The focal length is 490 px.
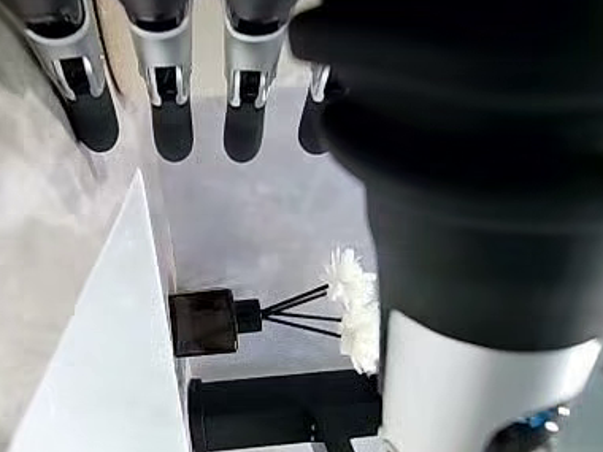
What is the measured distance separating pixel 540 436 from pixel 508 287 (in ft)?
0.104

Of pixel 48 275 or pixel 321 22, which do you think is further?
pixel 48 275

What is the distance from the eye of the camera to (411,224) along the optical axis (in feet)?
0.234

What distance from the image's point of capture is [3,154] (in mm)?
88

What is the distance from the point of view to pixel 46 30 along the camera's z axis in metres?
0.106

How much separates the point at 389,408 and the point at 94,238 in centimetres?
9.6

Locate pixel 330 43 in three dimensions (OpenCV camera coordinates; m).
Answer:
(0.003, -0.022, 0.063)

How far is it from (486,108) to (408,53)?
1.0 centimetres

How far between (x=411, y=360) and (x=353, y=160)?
3.7 cm

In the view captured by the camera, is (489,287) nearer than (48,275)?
Yes

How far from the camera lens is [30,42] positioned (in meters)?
0.108

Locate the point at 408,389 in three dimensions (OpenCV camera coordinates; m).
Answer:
(0.019, 0.029, 0.089)

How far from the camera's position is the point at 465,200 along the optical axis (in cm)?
6.3

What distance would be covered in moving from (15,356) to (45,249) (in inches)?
1.11

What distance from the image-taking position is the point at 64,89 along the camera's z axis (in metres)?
0.124

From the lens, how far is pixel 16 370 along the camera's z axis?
8.4 cm

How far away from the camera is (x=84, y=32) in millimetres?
112

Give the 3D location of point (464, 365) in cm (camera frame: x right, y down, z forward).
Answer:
(2.5, 2.2, 8.0)

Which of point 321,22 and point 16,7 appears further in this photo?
point 16,7

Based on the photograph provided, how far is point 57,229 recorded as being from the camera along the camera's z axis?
0.373 feet
